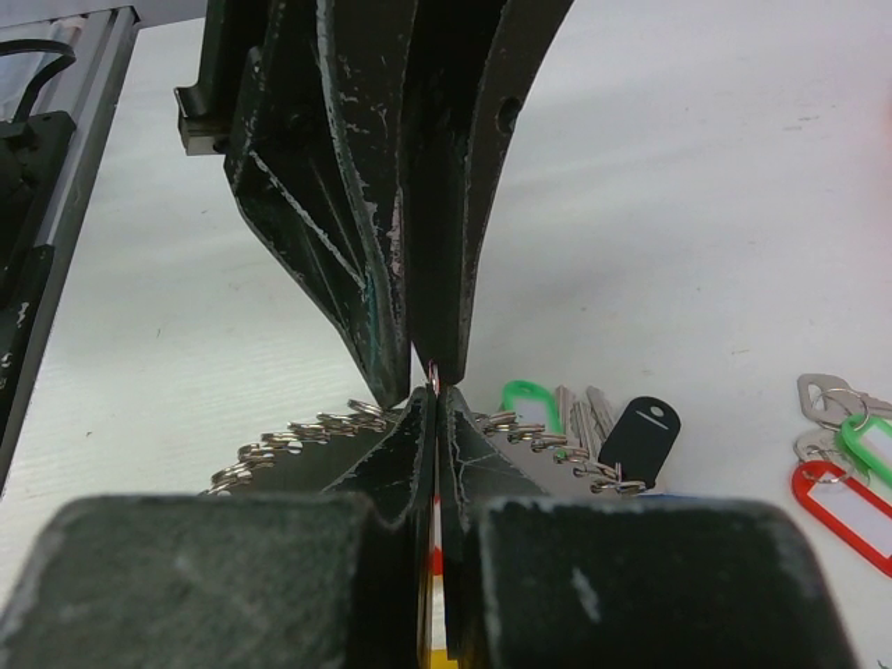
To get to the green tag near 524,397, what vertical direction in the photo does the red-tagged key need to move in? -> Up.
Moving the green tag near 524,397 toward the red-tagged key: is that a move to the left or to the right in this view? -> Right.
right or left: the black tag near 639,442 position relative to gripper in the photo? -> Right.
